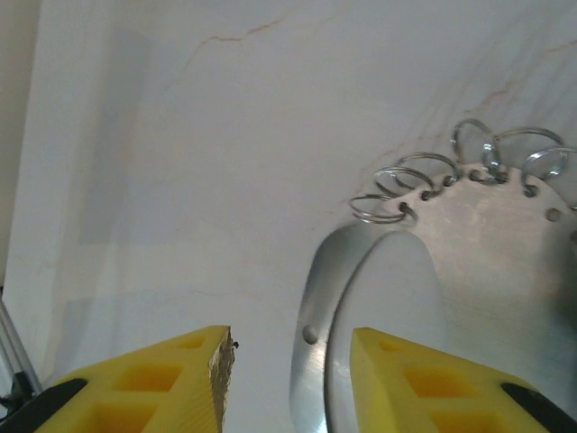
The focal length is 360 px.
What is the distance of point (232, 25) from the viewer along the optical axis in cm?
22.0

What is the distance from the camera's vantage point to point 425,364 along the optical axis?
7.0cm

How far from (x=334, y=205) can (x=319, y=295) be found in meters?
0.044

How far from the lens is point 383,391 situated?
64 mm

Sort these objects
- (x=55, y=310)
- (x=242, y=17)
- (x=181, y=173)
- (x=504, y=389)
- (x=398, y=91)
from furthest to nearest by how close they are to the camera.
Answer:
(x=55, y=310)
(x=181, y=173)
(x=242, y=17)
(x=398, y=91)
(x=504, y=389)

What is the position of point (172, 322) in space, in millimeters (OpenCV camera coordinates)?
(-81, 75, 250)

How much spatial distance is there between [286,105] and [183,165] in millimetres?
96

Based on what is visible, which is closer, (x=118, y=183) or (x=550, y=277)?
(x=550, y=277)

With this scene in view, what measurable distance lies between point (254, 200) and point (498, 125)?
0.123 meters

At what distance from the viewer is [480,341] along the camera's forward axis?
125 millimetres

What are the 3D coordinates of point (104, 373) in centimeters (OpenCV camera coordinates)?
(-3.4, 3.0, 6.6)

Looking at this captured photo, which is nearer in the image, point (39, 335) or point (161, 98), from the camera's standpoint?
point (161, 98)

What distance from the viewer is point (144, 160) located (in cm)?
28.3

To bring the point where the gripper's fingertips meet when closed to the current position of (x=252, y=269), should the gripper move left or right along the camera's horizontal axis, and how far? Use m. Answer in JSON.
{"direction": "left", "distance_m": 0.020}

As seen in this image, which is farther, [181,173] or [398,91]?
[181,173]

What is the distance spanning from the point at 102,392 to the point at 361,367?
0.178ft

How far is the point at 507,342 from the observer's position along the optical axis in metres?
0.120

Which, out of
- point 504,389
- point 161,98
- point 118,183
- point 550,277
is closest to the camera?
point 504,389

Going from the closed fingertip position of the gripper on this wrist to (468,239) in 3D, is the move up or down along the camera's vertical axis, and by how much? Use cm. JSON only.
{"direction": "up", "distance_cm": 2.5}

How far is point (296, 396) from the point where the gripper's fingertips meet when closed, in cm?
10.0

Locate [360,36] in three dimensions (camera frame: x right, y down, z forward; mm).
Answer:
(34, -83, 162)

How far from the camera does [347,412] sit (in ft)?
0.519

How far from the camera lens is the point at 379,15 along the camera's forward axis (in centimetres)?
15.6

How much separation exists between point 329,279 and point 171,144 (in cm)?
16.1

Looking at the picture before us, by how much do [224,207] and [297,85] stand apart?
0.275 ft

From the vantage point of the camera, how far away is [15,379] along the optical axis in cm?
47.2

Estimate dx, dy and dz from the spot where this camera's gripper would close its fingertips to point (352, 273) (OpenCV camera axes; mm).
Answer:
(28, -8, 65)
